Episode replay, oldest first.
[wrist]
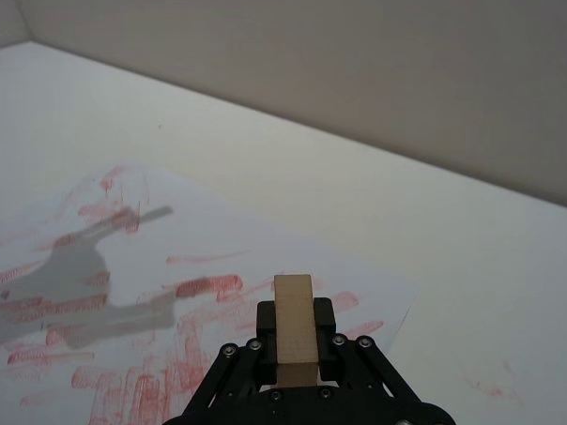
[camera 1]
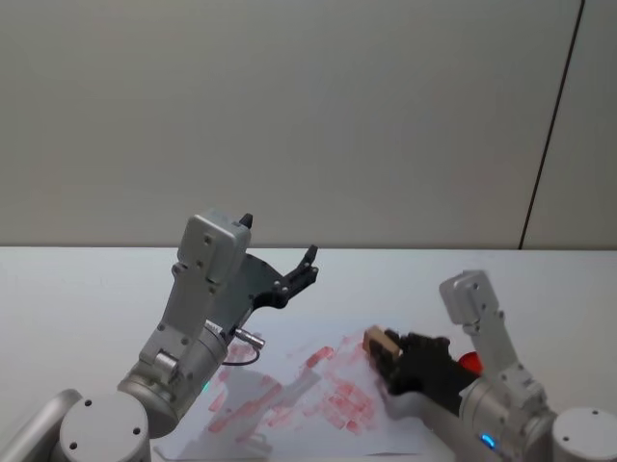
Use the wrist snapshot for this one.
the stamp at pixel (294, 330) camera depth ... 15.5 centimeters.
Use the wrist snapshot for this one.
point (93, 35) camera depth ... 53.3 centimeters.
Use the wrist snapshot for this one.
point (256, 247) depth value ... 26.8 centimeters.
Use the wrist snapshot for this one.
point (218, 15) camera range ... 38.8 centimeters.
